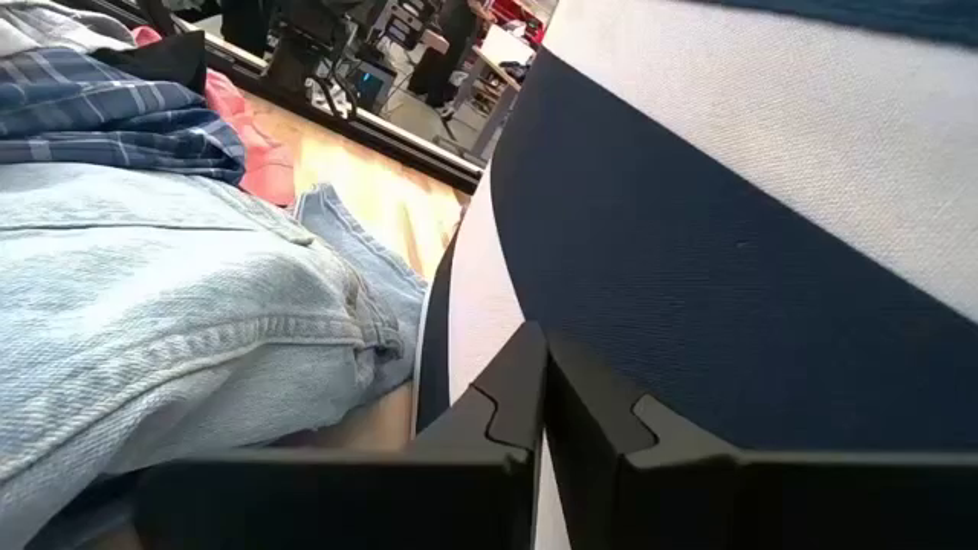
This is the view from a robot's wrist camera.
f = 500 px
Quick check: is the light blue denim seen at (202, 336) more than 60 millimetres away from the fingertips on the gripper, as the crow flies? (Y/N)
Y
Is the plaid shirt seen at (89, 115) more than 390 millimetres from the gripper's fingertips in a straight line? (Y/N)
N
